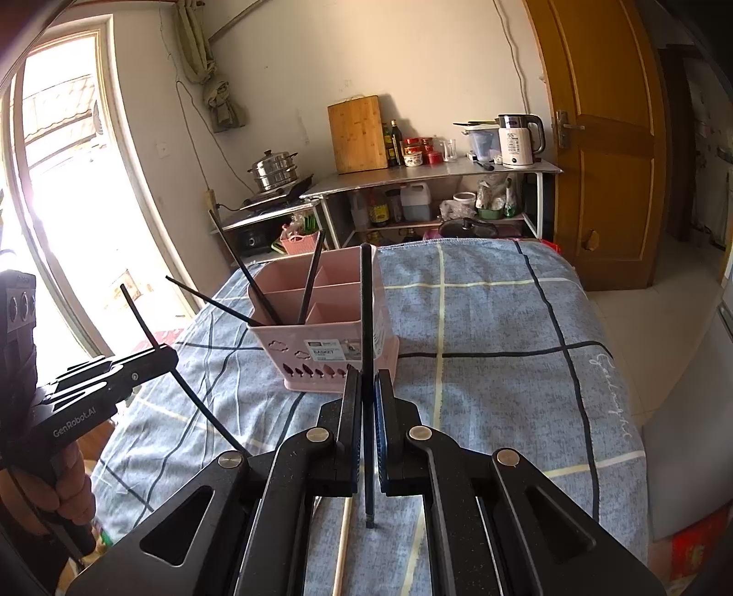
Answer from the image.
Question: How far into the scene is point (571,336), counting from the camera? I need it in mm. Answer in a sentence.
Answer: Looking through the camera, point (571,336) is about 289 mm away.

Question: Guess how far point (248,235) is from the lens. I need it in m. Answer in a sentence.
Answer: From where the picture was taken, point (248,235) is about 1.582 m away.

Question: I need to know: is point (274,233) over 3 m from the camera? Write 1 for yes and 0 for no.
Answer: 0

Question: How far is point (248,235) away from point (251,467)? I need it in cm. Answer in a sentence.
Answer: The Euclidean distance from point (248,235) to point (251,467) measures 172.6 cm.

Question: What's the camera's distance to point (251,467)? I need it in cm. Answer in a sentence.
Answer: From the lens, point (251,467) is about 6.9 cm away.

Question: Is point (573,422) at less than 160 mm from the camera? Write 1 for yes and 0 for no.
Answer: 0

